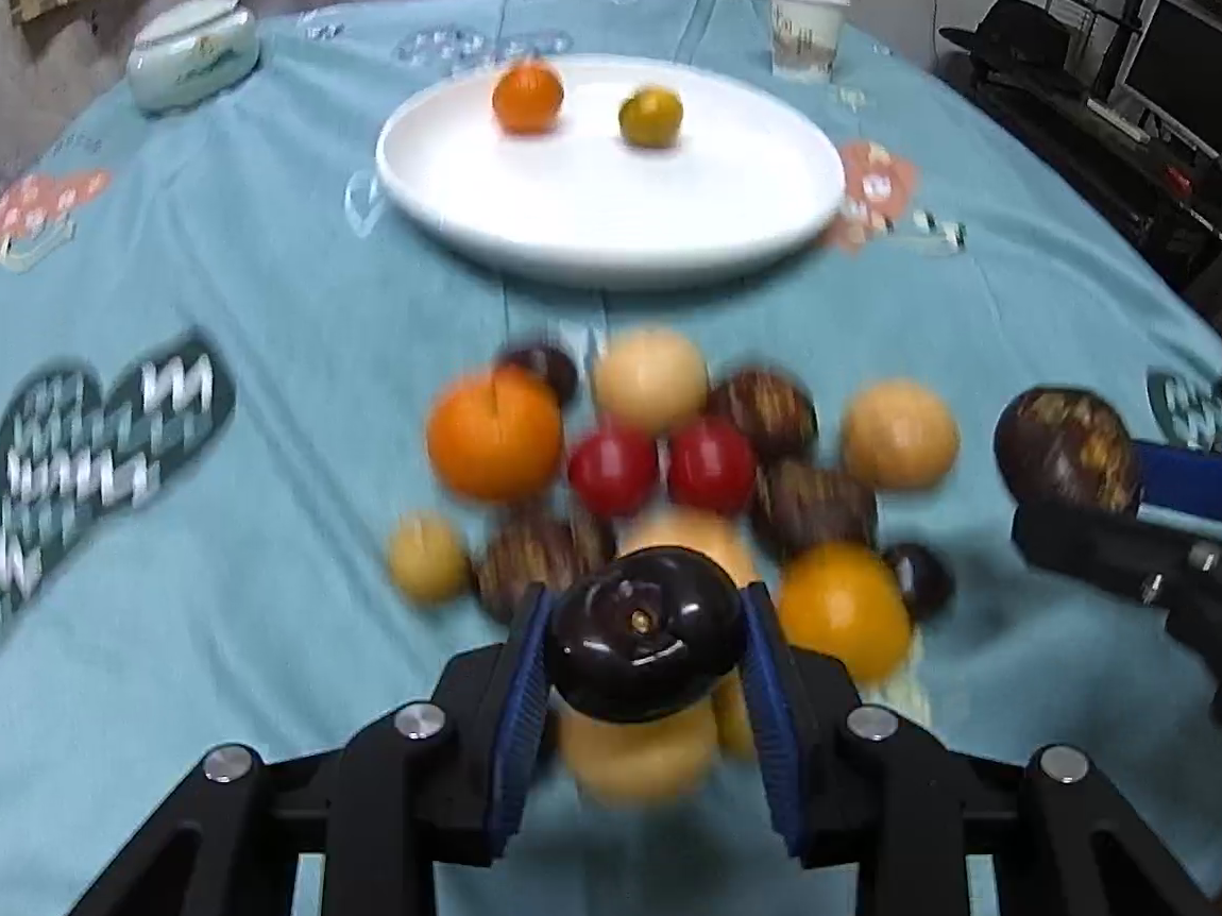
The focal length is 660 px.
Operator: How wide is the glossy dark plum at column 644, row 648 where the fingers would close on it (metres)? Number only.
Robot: 0.035
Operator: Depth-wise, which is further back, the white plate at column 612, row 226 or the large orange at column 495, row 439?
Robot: white plate
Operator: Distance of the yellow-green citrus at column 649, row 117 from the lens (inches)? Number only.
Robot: 13.9
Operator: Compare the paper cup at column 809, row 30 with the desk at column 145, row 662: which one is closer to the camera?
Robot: desk
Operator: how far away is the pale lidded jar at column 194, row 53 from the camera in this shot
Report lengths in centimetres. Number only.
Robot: 39.7
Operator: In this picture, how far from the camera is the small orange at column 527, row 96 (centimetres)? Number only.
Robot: 34.8
